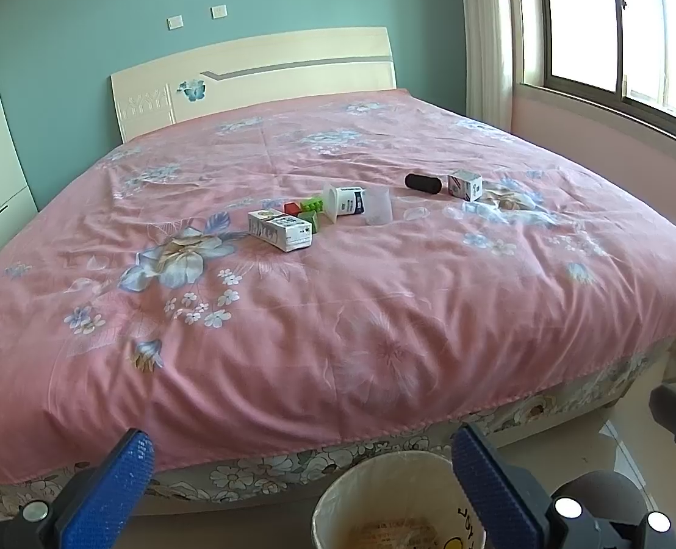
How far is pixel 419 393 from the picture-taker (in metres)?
0.432

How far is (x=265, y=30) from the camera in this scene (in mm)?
1987

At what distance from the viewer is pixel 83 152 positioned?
6.793ft

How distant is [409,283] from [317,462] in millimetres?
285

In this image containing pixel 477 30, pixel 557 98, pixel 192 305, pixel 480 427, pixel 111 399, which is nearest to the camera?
pixel 111 399

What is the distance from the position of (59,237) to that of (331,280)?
2.547 feet

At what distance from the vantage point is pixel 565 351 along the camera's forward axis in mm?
458

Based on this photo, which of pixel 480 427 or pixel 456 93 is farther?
pixel 456 93

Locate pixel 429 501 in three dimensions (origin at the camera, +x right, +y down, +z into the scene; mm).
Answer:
(176, 405, 575)

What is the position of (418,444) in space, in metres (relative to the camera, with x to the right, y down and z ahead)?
(0.133, 0.263, 0.538)

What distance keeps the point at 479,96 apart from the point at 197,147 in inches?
70.98

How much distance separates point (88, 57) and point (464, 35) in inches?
100.57

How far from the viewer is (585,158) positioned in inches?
60.94

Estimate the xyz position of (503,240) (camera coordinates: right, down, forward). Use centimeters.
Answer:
(25.9, -6.0, 54.8)

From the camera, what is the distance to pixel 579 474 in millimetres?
707

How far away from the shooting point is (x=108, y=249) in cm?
64.8

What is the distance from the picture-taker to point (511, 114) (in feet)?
6.680

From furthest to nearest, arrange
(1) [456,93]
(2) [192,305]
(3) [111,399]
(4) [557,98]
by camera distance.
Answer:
1. (1) [456,93]
2. (4) [557,98]
3. (2) [192,305]
4. (3) [111,399]

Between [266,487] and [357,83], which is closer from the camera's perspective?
[266,487]

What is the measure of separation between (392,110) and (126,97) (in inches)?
64.18

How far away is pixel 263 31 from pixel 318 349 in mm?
2322

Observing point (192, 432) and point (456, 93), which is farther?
point (456, 93)

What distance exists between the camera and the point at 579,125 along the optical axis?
153.0cm
